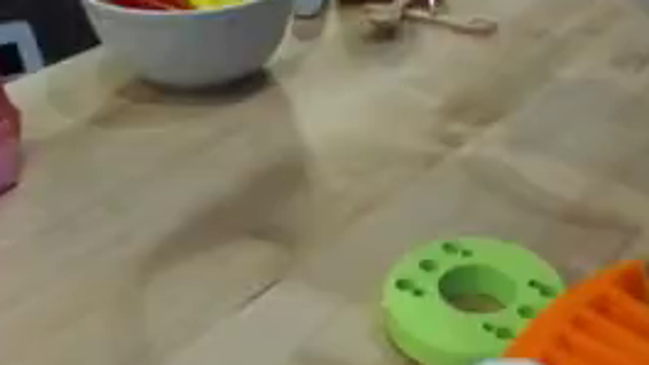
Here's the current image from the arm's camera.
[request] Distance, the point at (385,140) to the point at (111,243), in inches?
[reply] 7.3 in
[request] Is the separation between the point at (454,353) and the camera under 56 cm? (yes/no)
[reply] yes
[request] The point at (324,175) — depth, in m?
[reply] 0.556 m
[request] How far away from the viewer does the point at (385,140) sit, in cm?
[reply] 58.8 cm
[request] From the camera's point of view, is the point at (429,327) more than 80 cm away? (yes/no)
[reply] no
